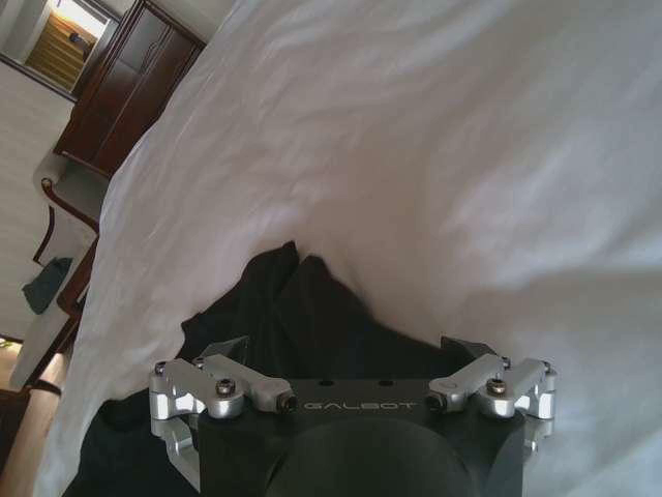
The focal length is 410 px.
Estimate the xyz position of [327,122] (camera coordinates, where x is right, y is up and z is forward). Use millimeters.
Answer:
(1, 135, 429)

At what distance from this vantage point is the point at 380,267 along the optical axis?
0.282 metres

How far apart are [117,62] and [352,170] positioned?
8.588ft

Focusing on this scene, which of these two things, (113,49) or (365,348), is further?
(113,49)

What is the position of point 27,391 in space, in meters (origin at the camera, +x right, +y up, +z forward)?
(-2.961, -1.401, 3.982)

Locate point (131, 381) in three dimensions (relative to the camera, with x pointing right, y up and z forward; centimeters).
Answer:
(-24.3, -16.4, 50.3)

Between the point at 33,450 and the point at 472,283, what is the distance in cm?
396.7

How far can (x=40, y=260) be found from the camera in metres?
3.248

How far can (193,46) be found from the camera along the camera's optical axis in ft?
8.094

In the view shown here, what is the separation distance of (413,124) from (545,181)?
5.36 inches

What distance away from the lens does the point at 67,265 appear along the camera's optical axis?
3.208 m

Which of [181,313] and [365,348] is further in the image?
[181,313]

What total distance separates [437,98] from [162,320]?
0.419 meters

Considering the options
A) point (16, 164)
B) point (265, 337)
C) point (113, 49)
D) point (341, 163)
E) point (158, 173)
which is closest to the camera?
point (265, 337)

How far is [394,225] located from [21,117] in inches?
133.30

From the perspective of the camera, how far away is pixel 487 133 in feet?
0.843

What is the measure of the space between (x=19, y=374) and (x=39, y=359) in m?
0.211

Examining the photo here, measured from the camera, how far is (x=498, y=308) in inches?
8.06

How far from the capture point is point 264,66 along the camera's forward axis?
0.629 m

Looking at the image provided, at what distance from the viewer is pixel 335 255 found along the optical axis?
329 millimetres

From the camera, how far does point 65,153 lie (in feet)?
8.473

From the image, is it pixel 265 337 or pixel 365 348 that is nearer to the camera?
pixel 365 348

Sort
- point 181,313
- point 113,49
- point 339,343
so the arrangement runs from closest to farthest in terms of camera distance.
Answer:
1. point 339,343
2. point 181,313
3. point 113,49
